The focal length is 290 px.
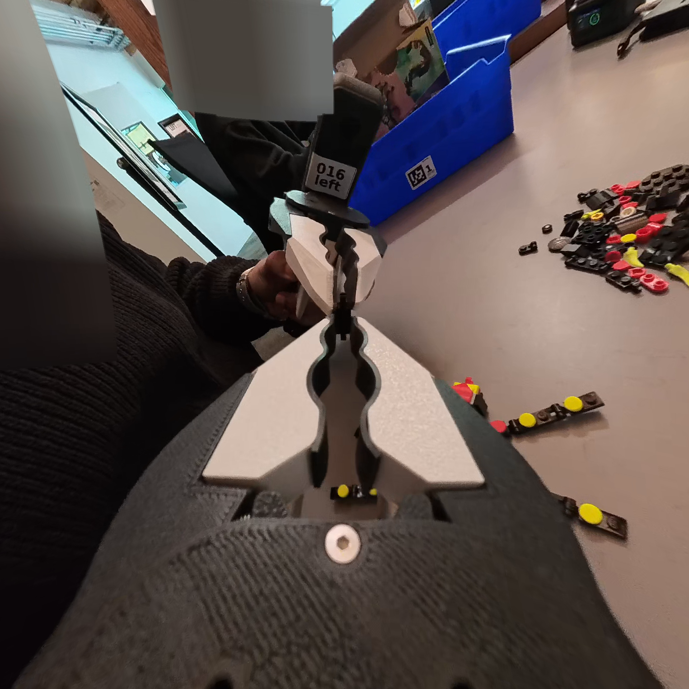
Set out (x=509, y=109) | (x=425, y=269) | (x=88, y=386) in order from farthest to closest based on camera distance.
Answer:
(x=509, y=109), (x=425, y=269), (x=88, y=386)

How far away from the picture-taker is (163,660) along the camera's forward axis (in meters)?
0.04

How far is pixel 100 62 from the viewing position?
3.90m

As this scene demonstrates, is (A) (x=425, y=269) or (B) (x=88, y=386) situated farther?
(A) (x=425, y=269)

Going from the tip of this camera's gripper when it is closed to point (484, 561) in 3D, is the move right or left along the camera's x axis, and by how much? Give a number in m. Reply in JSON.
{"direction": "right", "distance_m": 0.023}

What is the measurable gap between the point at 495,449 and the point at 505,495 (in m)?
0.01

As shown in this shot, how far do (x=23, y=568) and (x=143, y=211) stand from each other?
4.45 metres

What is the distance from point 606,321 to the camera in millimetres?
185

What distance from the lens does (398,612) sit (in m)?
0.04

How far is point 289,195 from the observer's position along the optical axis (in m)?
0.23

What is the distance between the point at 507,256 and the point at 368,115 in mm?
170

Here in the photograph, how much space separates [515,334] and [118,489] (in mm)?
296

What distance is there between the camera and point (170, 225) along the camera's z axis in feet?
12.24

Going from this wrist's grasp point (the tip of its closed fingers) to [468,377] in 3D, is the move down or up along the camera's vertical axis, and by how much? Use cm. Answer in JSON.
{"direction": "down", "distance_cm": 3.9}

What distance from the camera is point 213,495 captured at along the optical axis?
0.06 m

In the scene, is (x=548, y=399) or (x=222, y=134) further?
(x=222, y=134)

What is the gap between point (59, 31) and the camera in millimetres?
3376

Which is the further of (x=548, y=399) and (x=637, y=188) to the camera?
(x=637, y=188)

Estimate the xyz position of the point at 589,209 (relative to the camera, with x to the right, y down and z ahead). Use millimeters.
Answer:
(211, -116, 249)

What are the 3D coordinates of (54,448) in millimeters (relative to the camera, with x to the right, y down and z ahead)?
(-164, 59, 163)

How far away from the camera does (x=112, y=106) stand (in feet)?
11.99

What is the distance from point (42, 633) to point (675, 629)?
0.913 ft

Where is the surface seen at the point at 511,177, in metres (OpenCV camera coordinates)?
(0.199, -0.199, 0.343)

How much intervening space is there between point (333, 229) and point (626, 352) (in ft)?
0.68

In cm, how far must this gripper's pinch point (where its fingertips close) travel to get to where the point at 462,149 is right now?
40.5

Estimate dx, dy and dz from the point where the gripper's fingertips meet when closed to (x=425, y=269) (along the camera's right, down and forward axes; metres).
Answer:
(0.092, -0.071, 0.177)

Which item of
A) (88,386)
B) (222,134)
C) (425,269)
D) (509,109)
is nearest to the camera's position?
(88,386)
